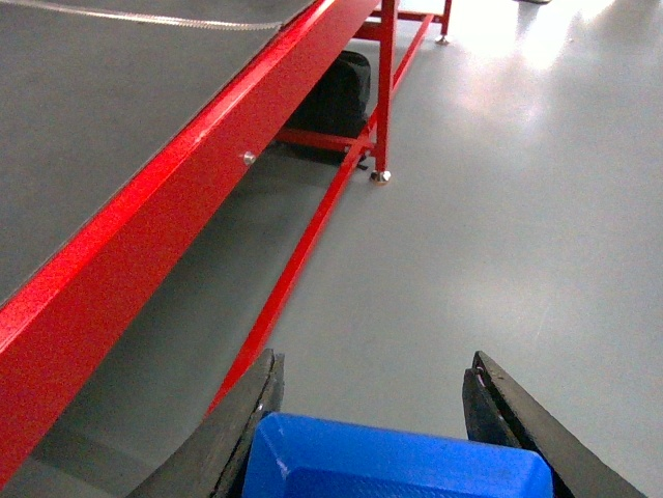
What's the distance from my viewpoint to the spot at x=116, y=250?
Approximately 391 millimeters
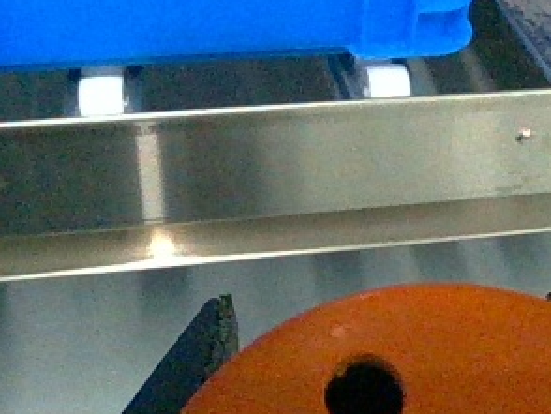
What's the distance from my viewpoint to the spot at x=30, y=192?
Approximately 330 millimeters
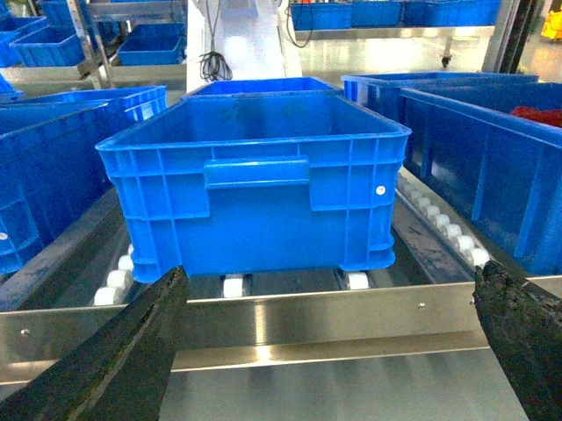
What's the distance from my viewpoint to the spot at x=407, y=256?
Approximately 422 millimeters
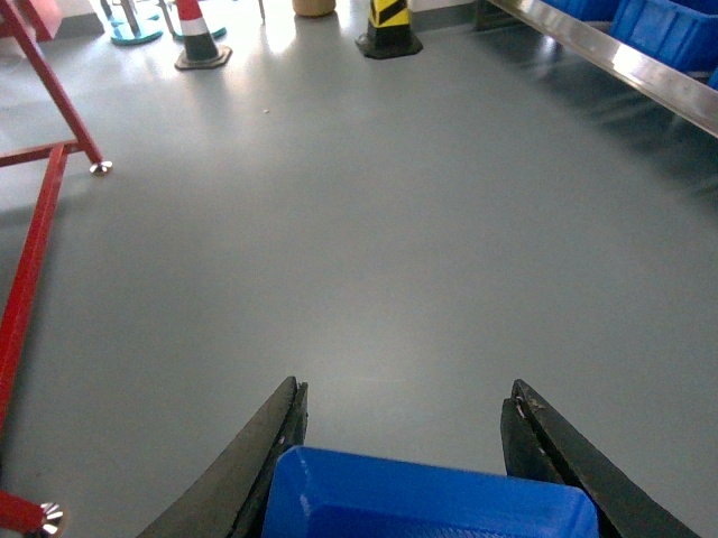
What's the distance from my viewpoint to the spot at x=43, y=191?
Approximately 1490 millimeters
